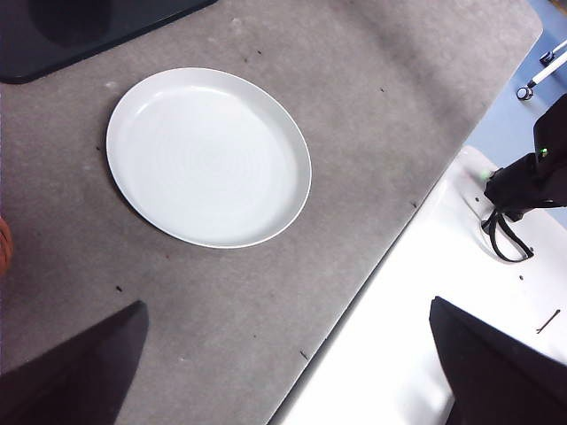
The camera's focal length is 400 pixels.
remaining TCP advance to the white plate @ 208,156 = 272 mm
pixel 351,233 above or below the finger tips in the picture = above
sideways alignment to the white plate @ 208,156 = left 79 mm
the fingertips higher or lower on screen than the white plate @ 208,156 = lower
